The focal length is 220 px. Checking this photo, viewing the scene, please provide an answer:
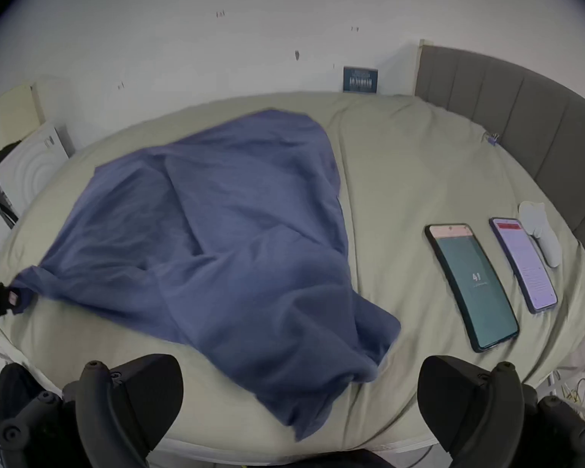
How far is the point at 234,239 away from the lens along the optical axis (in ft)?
0.776

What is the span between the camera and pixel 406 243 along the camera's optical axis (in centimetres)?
22.6

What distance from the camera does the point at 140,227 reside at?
0.881 feet

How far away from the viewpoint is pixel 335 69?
85.6 cm

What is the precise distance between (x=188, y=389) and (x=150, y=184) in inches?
13.82

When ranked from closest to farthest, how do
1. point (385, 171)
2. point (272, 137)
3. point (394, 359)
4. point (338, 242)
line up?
point (394, 359) < point (338, 242) < point (385, 171) < point (272, 137)

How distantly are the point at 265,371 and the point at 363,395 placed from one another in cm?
8.0

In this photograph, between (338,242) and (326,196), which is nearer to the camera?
(338,242)

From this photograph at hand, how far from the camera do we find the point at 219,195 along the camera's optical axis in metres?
0.290

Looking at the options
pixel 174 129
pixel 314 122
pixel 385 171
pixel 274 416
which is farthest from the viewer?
pixel 174 129

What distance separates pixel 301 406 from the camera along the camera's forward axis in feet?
0.405

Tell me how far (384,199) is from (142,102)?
1.338m

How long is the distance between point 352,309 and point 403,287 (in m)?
0.071

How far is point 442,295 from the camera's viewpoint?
17.9 cm

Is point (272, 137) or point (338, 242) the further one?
point (272, 137)

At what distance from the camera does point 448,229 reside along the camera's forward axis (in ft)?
0.764

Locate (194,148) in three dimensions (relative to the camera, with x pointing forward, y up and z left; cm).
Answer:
(39.6, 17.7, 19.9)

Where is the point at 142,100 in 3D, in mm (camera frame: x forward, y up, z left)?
(878, 764, 833)

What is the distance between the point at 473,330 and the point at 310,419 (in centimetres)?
17.1

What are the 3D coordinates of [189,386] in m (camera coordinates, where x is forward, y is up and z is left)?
(0.137, -0.125, 0.089)

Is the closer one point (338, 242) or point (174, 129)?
point (338, 242)

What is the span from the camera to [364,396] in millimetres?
128

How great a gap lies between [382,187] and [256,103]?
62.8 centimetres
